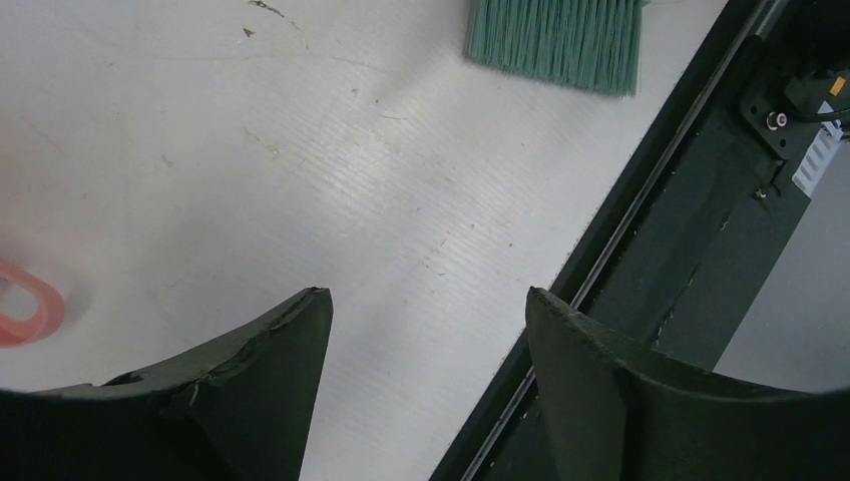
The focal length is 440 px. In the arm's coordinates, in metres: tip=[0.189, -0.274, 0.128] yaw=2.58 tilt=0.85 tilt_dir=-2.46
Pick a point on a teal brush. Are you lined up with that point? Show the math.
Teal brush: pixel (564, 42)
Going straight down, the gripper lands at: (363, 261)
Offset right in the picture ≈ 0.127 m
Offset up in the picture ≈ 0.136 m
Picture right, in the arm's axes = (cos(yaw), sin(yaw)) = (cos(2.58), sin(2.58)) = (-0.846, 0.533)
Picture up, in the arm's axes = (-sin(yaw), cos(yaw)) = (-0.533, -0.846)
Move = offset right × picture right + offset up × picture up = 0.127 × (-0.846, 0.533) + 0.136 × (-0.533, -0.846) = (-0.180, -0.047) m
Target = tip + move = (0.189, -0.274) + (-0.180, -0.047) = (0.009, -0.321) m
Distance to move = √((-0.180)² + (-0.047)²) = 0.186 m
Lined up (within 0.02 m)? 0.186 ≥ 0.02, so no
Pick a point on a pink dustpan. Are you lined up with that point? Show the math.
Pink dustpan: pixel (25, 331)
Going straight down, the gripper lands at: (363, 261)
Offset right in the picture ≈ -0.145 m
Offset up in the picture ≈ -0.019 m
Picture right, in the arm's axes = (cos(yaw), sin(yaw)) = (cos(2.58), sin(2.58)) = (-0.846, 0.533)
Picture up, in the arm's axes = (-sin(yaw), cos(yaw)) = (-0.533, -0.846)
Move = offset right × picture right + offset up × picture up = -0.145 × (-0.846, 0.533) + (-0.019) × (-0.533, -0.846) = (0.133, -0.061) m
Target = tip + move = (0.189, -0.274) + (0.133, -0.061) = (0.322, -0.335) m
Distance to move = √(0.133² + (-0.061)²) = 0.146 m
Lined up (within 0.02 m)? 0.146 ≥ 0.02, so no
